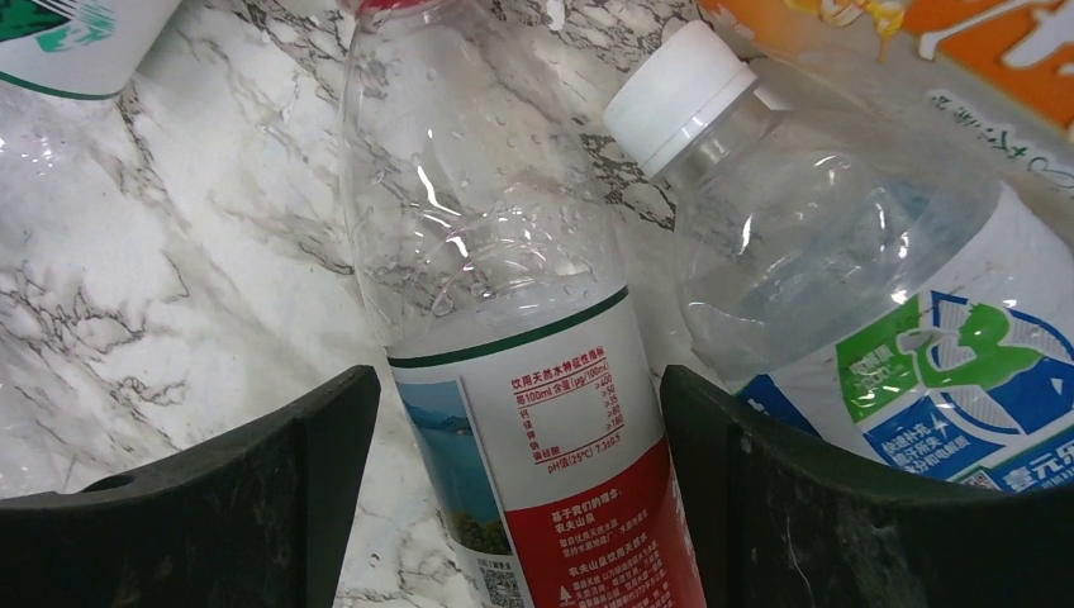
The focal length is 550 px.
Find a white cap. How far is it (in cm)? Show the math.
Position in the image: (695, 76)
Opposite edges: (645, 63), (703, 128)
Size in pixels = sqrt((703 - 645)^2 + (128 - 63)^2) = 87 px
True size: about 1.8 cm
Distance = focal length * true size / size in pixels = 550 * 1.8 / 87 = 11.4 cm
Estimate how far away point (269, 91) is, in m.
0.173
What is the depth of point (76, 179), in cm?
19.4
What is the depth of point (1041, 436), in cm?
9.3
